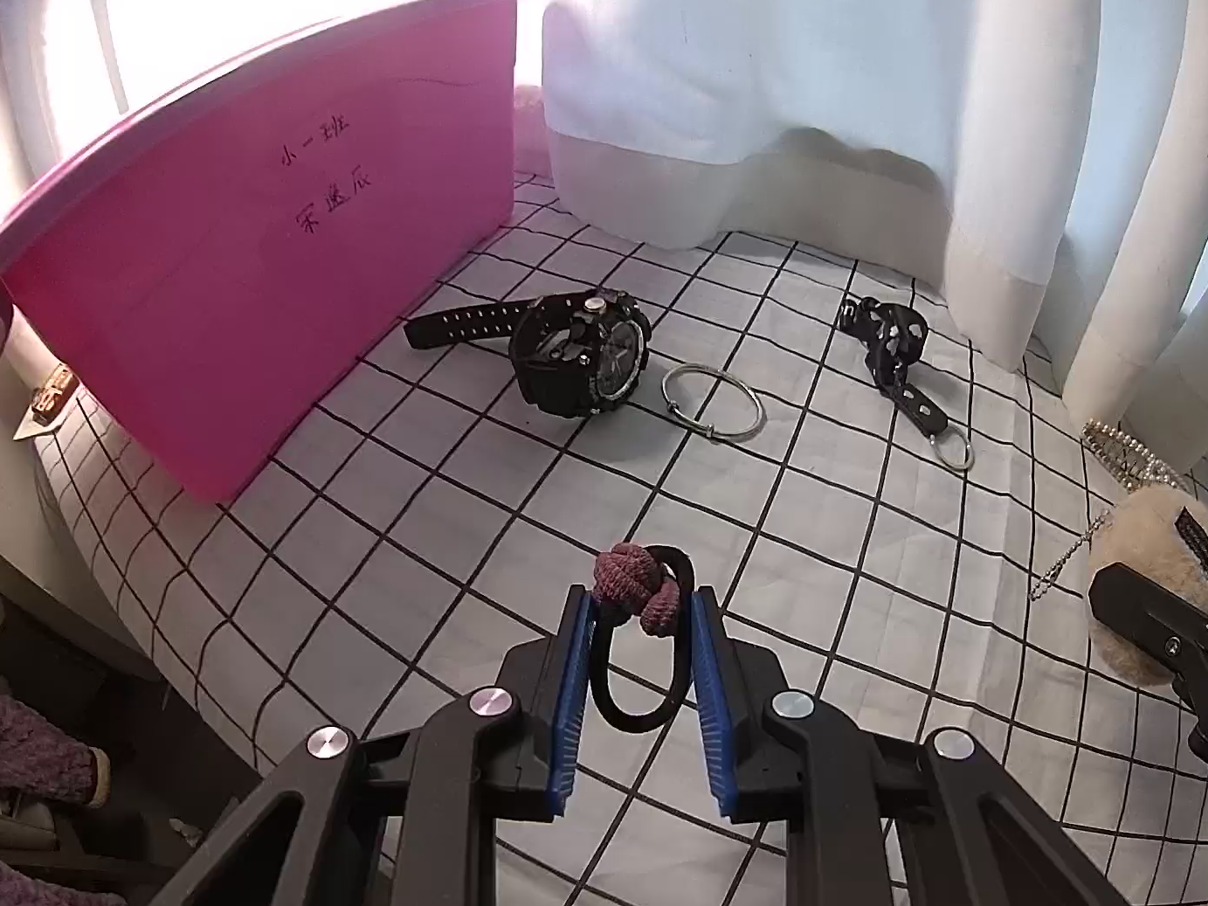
In a Cartesian frame with y pointing up over the image, would subtracting the y of the purple knitted knot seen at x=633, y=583 from the y of the black watch give a positive or negative number?
positive
Viewed in portrait after a clockwise quarter-turn, does the pink storage bin seen at x=221, y=252 lie toward the top or bottom?
top
